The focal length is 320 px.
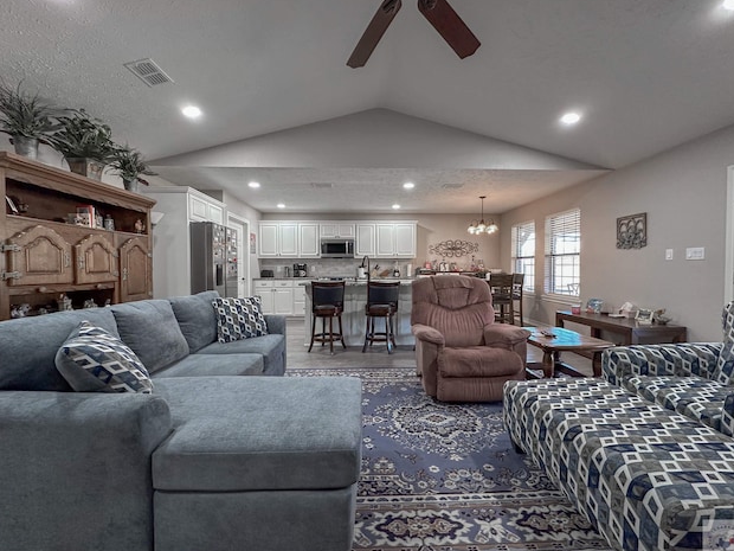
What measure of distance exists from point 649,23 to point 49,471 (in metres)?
4.08

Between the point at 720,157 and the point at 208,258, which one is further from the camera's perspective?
the point at 208,258

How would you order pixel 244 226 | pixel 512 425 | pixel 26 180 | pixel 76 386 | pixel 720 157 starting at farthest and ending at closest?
pixel 244 226 > pixel 720 157 > pixel 26 180 > pixel 512 425 > pixel 76 386

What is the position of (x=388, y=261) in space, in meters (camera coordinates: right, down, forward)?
(0.55, -0.35, 8.02)

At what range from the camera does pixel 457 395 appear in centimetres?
260

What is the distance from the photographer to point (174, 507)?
1152mm

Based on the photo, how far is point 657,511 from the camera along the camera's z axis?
0.95 m

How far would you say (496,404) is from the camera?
2638 mm

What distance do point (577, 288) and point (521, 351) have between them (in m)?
3.23

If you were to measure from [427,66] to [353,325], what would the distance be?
328cm

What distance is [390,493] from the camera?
5.37 ft

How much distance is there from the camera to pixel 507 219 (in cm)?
752

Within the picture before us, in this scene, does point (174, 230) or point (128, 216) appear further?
point (174, 230)

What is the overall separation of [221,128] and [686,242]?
527 centimetres

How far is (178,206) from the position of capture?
4.17 meters

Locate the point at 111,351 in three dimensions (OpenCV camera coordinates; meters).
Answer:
(-1.09, 0.33, 1.39)

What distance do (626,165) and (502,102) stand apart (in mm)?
2036

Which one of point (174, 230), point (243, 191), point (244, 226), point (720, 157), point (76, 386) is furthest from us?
point (244, 226)

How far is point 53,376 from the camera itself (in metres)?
1.36

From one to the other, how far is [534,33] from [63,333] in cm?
363

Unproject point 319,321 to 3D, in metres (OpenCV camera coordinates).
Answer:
(-0.75, 0.72, 5.03)

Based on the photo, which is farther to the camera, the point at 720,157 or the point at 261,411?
the point at 720,157

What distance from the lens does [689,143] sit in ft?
11.0
